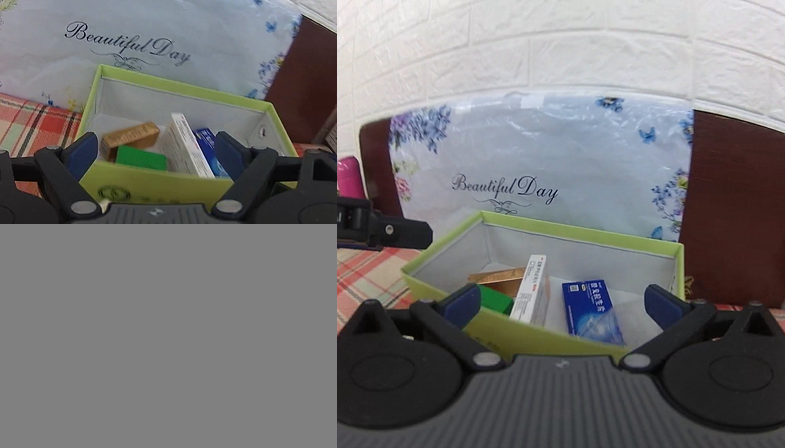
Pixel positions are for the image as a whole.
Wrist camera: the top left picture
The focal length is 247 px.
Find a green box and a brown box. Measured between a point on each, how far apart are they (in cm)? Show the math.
Green box: at (141, 158), depth ≈ 28.7 cm
Brown box: at (131, 137), depth ≈ 31.5 cm
Offset in the image plane ≈ 2.3 cm
Depth offset = 31.5 − 28.7 = 2.8 cm
Straight-line distance = √(offset in the image plane² + depth offset²) = √(2.3² + 2.8²) = 3.6 cm
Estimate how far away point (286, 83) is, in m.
0.382
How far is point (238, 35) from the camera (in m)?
0.331
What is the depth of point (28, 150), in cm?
27.9
